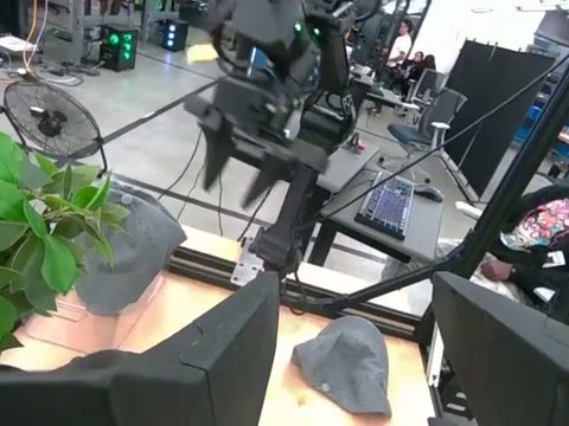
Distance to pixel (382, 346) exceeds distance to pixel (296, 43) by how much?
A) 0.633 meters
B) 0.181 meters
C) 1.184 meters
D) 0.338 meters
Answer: D
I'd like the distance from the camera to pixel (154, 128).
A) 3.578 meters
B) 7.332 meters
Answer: A
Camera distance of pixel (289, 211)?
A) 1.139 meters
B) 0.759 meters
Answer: B
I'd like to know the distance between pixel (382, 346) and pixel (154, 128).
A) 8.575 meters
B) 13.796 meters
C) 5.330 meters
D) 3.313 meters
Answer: D
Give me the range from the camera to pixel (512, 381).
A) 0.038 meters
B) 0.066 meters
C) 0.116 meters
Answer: B
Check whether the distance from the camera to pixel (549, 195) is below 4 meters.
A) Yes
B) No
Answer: A
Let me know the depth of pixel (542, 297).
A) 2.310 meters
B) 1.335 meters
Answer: B
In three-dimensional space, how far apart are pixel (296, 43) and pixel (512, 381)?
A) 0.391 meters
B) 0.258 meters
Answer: A
